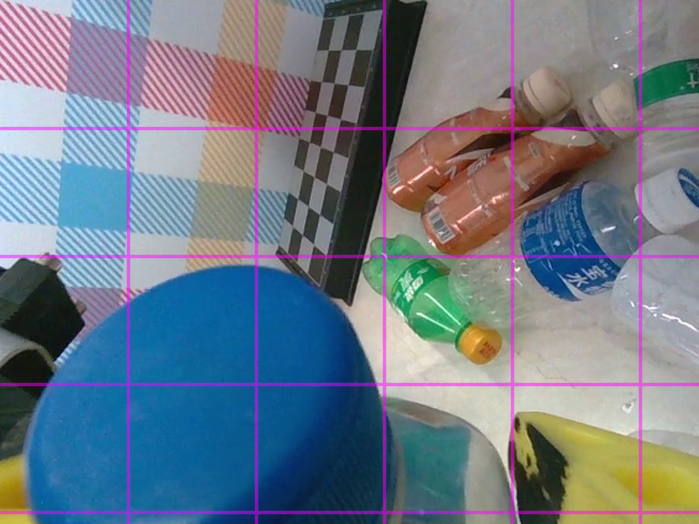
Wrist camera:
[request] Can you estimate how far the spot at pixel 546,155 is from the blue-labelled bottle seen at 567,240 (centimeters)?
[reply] 7.1 centimeters.
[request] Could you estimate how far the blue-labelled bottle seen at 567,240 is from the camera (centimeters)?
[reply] 27.5 centimeters.
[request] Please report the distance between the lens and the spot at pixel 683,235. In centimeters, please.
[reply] 28.0 centimeters.
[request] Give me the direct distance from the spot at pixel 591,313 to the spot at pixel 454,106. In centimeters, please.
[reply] 23.4 centimeters.
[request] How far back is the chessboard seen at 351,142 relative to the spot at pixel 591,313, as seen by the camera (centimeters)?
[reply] 21.9 centimeters.
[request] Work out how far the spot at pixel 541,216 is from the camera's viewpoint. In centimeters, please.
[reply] 29.6 centimeters.
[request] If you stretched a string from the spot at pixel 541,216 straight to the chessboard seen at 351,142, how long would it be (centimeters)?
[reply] 29.5 centimeters.
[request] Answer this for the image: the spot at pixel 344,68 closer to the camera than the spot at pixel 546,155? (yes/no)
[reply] No.
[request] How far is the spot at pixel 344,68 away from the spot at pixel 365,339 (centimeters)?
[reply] 32.1 centimeters.
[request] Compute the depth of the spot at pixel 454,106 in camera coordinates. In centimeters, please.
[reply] 46.1 centimeters.
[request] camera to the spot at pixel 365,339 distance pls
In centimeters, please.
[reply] 57.1 centimeters.
